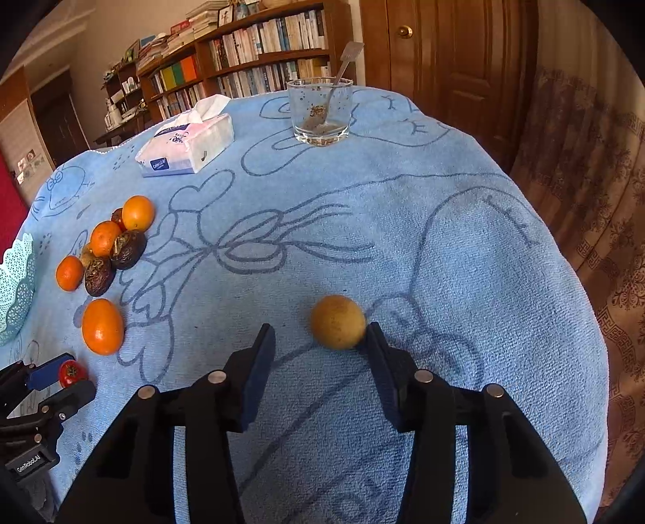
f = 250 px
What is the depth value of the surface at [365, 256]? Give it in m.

0.155 metres

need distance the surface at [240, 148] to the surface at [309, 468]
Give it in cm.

32.0 centimetres

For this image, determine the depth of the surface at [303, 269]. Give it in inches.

6.1 inches

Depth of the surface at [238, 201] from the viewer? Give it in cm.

20.7 centimetres

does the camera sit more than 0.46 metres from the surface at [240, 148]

No

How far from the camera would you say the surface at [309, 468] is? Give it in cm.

8.6 centimetres

